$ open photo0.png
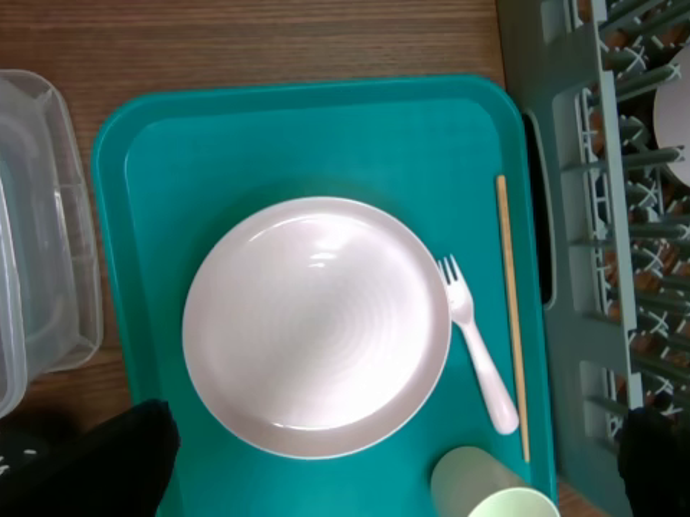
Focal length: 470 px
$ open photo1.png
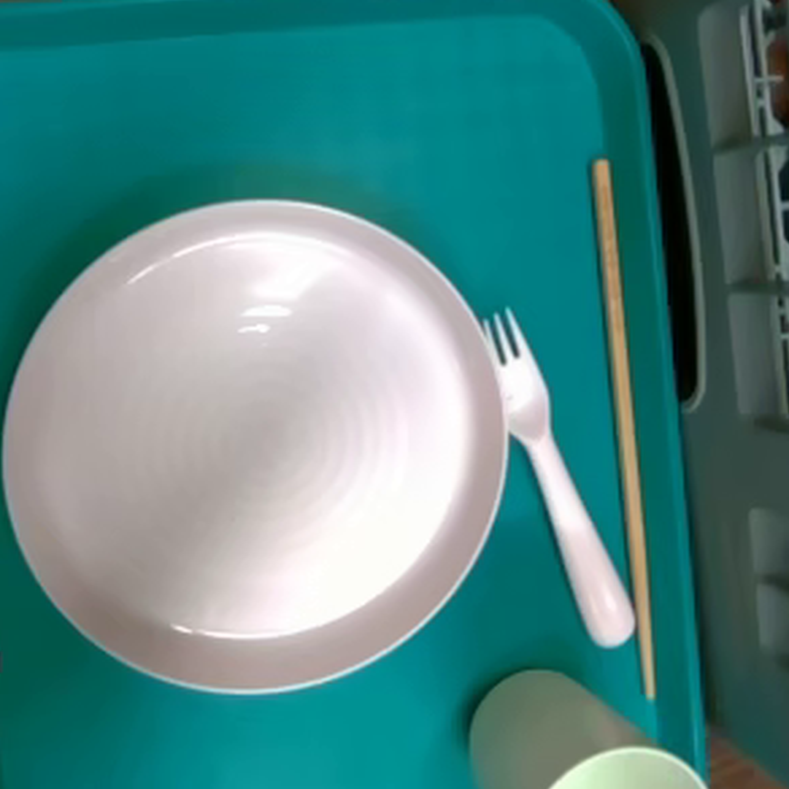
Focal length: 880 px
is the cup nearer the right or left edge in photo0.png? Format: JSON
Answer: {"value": "right"}
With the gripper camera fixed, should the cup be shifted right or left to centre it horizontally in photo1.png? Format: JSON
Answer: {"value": "left"}
